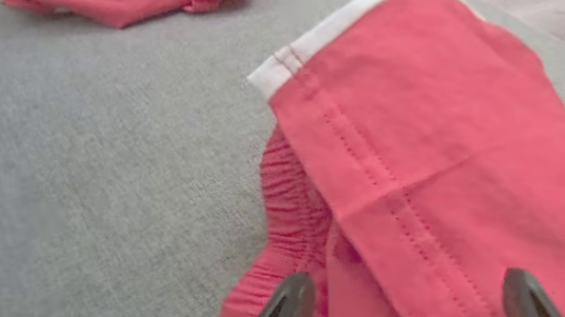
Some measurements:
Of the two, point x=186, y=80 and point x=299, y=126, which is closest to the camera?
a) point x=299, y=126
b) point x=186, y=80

a) point x=299, y=126

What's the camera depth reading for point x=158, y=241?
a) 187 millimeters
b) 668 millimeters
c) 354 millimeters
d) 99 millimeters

a) 187 millimeters

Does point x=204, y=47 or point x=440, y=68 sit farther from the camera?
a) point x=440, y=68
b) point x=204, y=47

b) point x=204, y=47

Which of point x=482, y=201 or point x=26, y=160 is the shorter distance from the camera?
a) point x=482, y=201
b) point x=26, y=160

a) point x=482, y=201

